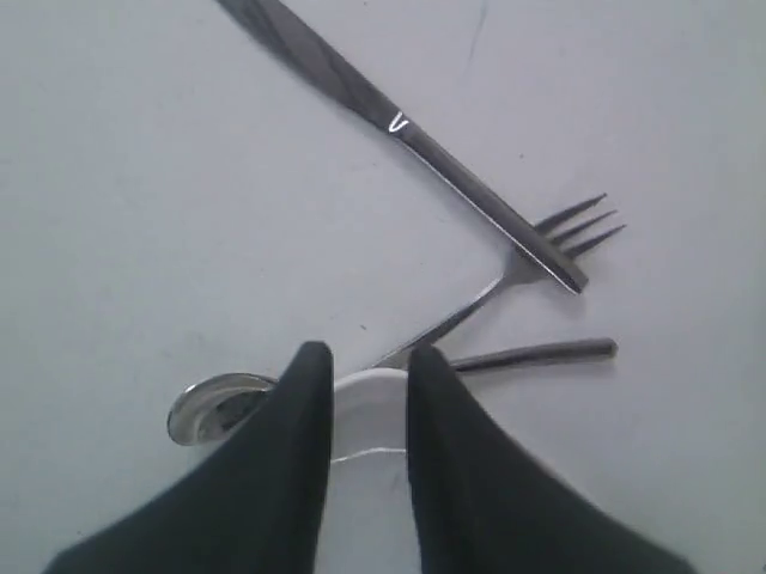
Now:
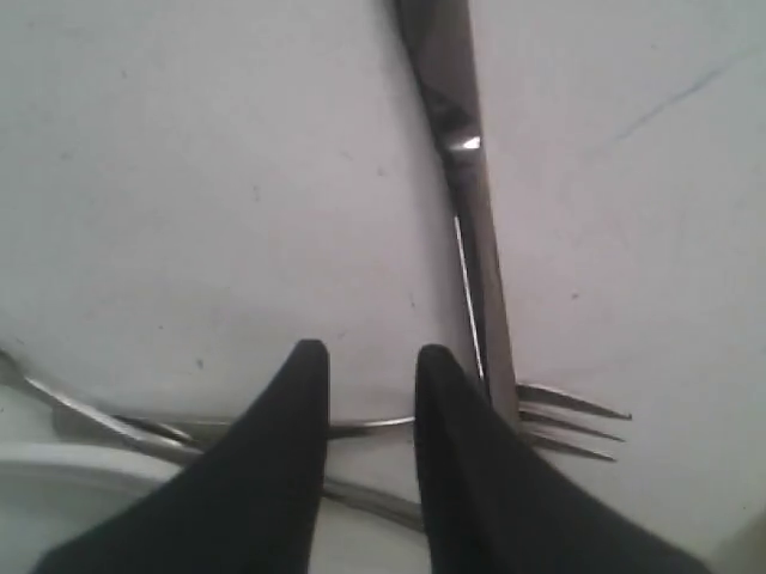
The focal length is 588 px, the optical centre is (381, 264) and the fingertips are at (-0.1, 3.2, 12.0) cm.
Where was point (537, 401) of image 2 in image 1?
[554, 226]
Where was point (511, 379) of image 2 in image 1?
[526, 226]
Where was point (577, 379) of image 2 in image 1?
[564, 192]
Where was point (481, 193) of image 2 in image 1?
[427, 139]
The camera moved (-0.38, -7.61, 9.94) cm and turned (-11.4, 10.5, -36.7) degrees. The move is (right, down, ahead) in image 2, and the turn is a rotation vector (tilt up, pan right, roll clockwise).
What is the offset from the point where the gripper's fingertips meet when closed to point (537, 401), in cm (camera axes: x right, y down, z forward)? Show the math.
Same point in image 1: (554, 226)
Lens distortion: small
With the camera's turn undone = (554, 226) rotated by (11.4, -10.5, 36.7) degrees = (475, 194)
Disparity in y = 194 - 401 = -207 px
Pixels from centre = 194 - 264 = -70 px
Depth = (focal length * move down - pixels from centre * move ahead) / disparity = (588 * (-7.61) - (-70) * 9.94) / (-207) = (-4474.68 - (-695.8)) / (-207) = -3778.88 / (-207) = 18.3 cm
Right of the camera = (x - centre x) * depth / focal length = (537 - 381) * 18.3 / 588 = 4.9 cm
Down from the camera = (y - centre y) * depth / focal length = (401 - 264) * 18.3 / 588 = 4.3 cm
Offset = (right, down, depth) - fingertips = (4.9, 4.3, 18.3) - (-0.1, 3.2, 12.0) = (5.0, 1.1, 6.3) cm
Between the fingers? no
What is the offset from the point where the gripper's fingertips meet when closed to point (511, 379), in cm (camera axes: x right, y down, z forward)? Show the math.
Same point in image 1: (526, 226)
Lens distortion: small
With the camera's turn undone = (526, 226) rotated by (11.4, -10.5, 36.7) degrees = (454, 177)
Disparity in y = 177 - 379 = -202 px
Pixels from centre = 177 - 264 = -87 px
Depth = (focal length * move down - pixels from centre * move ahead) / disparity = (588 * (-7.61) - (-87) * 9.94) / (-202) = (-4474.68 - (-864.78)) / (-202) = -3609.9 / (-202) = 17.9 cm
Right of the camera = (x - centre x) * depth / focal length = (511 - 381) * 17.9 / 588 = 4.0 cm
Down from the camera = (y - centre y) * depth / focal length = (379 - 264) * 17.9 / 588 = 3.5 cm
Offset = (right, down, depth) - fingertips = (4.0, 3.5, 17.9) - (-0.1, 3.2, 12.0) = (4.1, 0.3, 5.9) cm
Between the fingers? no
